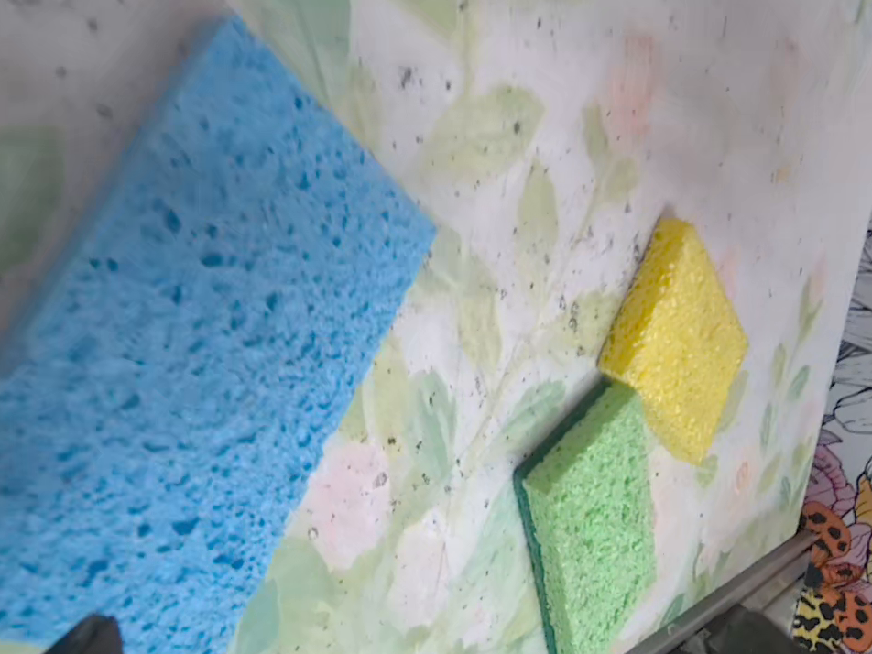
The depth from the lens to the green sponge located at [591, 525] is 0.27 m.
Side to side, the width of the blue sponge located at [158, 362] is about 0.08 m.
